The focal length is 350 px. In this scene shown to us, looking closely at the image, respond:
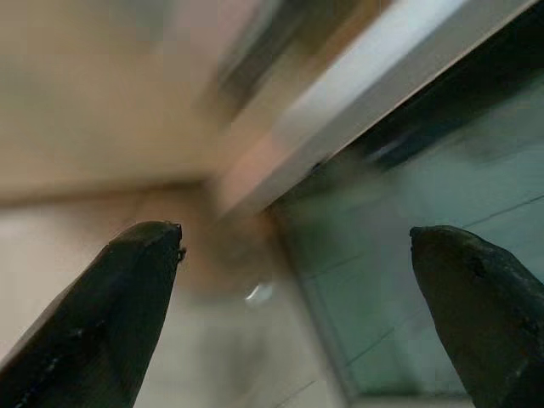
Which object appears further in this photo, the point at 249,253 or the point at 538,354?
the point at 249,253

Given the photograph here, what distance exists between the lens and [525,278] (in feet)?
0.220

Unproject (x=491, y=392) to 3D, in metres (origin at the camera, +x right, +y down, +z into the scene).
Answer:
(0.044, 0.039, 0.069)

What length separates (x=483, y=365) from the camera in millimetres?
71

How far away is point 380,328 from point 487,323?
91.2 cm

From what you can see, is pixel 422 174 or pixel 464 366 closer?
pixel 464 366

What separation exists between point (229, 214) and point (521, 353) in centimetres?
81.2

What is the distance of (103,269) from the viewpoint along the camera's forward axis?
0.224 feet

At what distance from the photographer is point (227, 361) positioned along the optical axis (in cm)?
78.2

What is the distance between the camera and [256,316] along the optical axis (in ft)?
2.701

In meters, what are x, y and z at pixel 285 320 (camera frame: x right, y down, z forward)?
(0.032, 0.302, 0.852)

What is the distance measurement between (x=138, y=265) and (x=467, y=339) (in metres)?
0.074

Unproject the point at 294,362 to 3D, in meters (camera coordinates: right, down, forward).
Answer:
(0.055, 0.400, 0.838)

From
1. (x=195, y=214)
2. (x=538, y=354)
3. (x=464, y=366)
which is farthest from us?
(x=195, y=214)

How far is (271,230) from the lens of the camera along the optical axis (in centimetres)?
89.9

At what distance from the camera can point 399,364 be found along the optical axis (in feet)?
2.873

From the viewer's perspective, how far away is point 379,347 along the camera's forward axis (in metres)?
0.898

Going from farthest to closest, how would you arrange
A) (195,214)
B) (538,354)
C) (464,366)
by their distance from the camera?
(195,214)
(464,366)
(538,354)

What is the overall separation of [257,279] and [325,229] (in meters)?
0.252

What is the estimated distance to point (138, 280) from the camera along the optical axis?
71 mm

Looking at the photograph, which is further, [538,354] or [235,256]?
[235,256]

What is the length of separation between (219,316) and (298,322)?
20.6 cm

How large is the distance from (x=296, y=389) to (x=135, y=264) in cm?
87.7
